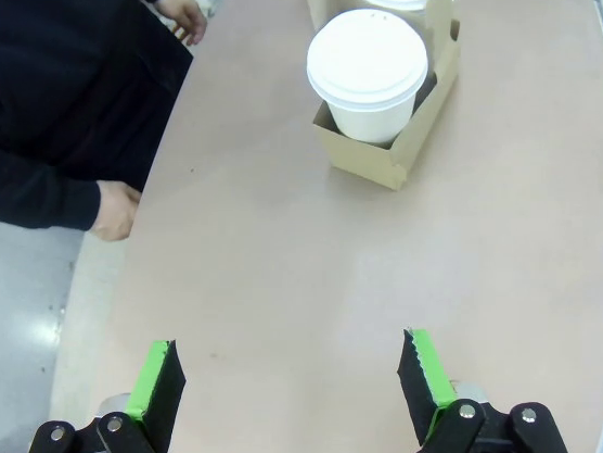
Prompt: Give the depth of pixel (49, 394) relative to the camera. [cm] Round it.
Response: approximately 155 cm

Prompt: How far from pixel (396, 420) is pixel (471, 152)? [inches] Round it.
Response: approximately 11 in

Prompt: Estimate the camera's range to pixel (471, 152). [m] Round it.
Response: approximately 0.40 m

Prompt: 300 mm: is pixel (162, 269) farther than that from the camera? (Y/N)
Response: Y

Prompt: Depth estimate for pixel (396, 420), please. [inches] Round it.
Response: approximately 14 in

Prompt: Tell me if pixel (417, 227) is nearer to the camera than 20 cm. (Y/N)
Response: N

